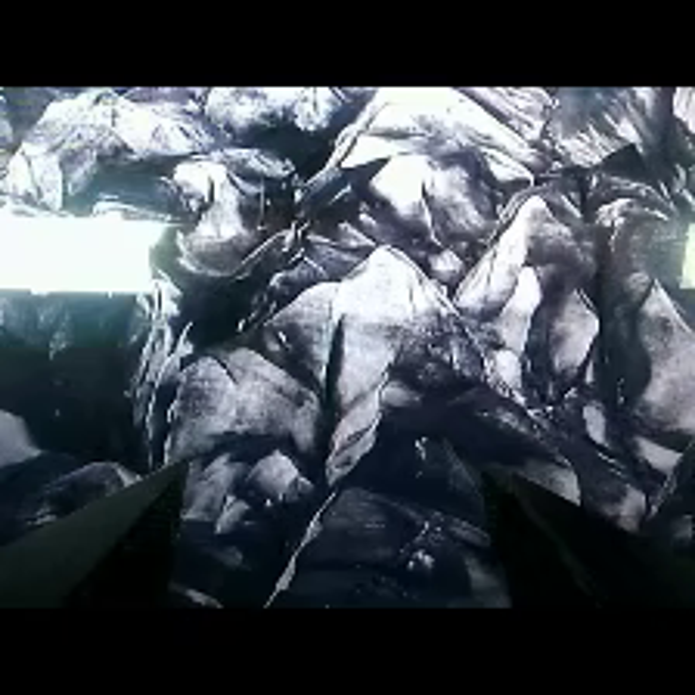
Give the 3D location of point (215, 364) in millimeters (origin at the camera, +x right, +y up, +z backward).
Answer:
(-44, -2, -297)

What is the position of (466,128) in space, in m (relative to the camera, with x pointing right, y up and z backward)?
(0.053, 0.087, -0.279)

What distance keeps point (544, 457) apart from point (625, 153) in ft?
0.425

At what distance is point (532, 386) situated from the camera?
1.031 feet

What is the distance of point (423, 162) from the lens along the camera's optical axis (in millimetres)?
281

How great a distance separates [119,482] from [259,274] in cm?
10.4

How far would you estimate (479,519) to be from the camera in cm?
33.0

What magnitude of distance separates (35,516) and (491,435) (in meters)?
0.194

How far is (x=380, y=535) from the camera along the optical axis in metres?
0.326

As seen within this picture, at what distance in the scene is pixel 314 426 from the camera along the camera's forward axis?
30.9 centimetres

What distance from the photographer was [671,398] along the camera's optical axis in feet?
1.062

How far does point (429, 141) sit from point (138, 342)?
0.136m

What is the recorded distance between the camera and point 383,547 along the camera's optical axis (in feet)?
1.077

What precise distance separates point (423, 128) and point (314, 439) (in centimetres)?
13.0

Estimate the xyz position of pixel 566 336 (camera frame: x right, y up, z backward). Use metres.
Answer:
(0.100, 0.010, -0.310)

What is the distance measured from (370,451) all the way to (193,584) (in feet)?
0.318

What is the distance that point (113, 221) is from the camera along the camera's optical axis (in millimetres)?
276

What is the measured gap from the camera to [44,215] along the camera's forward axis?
0.894ft
